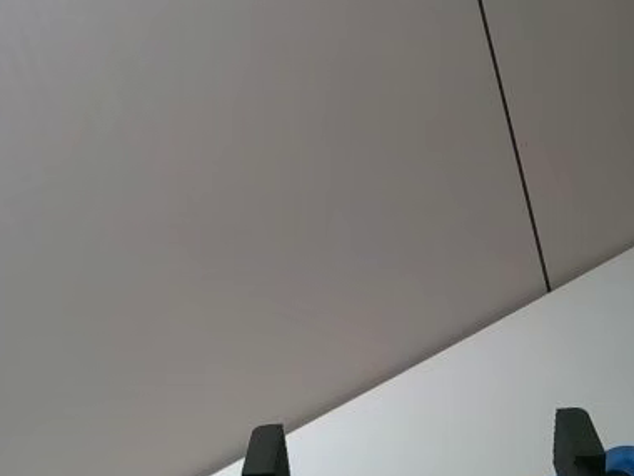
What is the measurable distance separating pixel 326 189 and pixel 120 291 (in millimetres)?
177

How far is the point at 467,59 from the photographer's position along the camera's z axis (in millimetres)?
571

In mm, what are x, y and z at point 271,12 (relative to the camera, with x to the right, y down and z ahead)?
(-35, -173, 505)

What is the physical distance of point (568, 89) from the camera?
0.612 m

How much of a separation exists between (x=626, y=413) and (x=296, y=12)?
385mm

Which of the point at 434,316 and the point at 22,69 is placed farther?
the point at 434,316

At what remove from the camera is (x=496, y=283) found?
62.7 cm

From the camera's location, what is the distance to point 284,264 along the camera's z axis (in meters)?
0.546

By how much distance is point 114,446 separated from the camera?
52.2cm

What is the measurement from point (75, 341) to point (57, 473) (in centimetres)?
10.1

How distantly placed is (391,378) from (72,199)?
0.310 metres

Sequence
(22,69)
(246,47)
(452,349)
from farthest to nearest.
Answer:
1. (452,349)
2. (246,47)
3. (22,69)

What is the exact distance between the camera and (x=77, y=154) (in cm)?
47.6

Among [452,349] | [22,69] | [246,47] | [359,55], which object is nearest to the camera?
[22,69]

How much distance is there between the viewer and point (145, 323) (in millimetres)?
514

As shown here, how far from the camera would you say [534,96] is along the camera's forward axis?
1.974 feet

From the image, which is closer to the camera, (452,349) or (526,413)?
(526,413)

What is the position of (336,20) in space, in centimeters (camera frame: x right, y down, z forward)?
(1.6, -17.4, 52.3)

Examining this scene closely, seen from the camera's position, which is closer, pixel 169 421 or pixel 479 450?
pixel 479 450

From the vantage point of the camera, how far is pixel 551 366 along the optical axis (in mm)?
525

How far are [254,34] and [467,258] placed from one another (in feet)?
0.911

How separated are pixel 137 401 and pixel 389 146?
0.941 feet

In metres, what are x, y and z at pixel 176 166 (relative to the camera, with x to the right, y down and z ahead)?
(-0.104, -0.054, 0.502)
